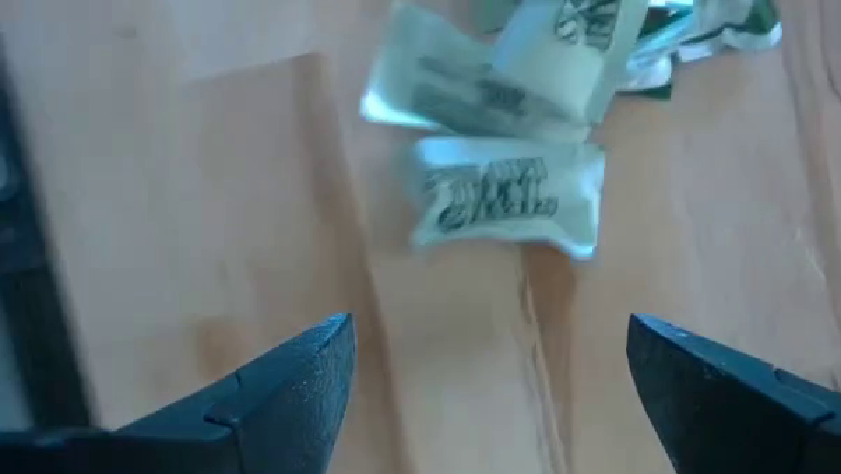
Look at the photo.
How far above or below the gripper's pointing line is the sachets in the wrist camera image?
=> Shift 1.1 in up to line up.
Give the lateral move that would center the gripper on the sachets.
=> Approximately 0.2 in right.
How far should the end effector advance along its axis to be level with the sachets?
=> I'd say 0.9 in.
